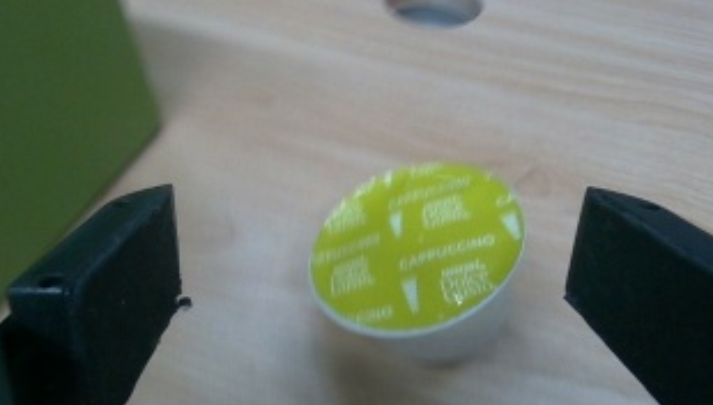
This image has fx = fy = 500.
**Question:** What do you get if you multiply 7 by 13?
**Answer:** Multiplying 7 by 13 gives 91.

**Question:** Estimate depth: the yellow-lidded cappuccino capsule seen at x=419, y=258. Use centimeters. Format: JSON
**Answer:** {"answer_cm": 11.5}

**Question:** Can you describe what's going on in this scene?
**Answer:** A small pod with a shiny yellow-green lid sits between two dark gripper fingers. A green, box-like object stands off to the left, and there is a round hole or disc-like shape near the top edge.

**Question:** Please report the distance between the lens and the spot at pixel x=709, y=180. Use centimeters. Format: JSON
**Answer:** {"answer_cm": 18.4}

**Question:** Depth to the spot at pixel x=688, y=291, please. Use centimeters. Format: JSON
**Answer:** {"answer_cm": 7.2}

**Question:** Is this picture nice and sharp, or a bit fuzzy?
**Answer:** It's a bit soft and grainy, with the background noticeably blurry.

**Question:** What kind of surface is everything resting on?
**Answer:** It looks like a pale tabletop with a wood grain.

